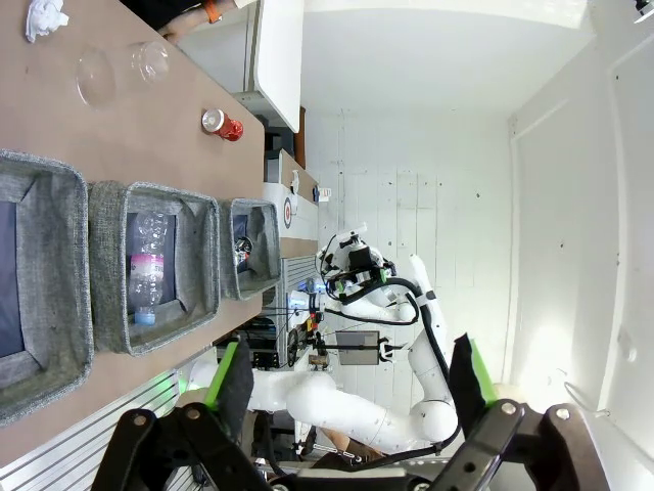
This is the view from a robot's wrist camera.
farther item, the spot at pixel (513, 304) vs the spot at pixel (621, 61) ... The spot at pixel (513, 304).
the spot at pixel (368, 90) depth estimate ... 10.1 feet.
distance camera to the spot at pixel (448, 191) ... 11.6 feet.
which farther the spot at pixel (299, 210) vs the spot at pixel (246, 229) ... The spot at pixel (299, 210).
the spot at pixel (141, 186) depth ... 1.4 feet.
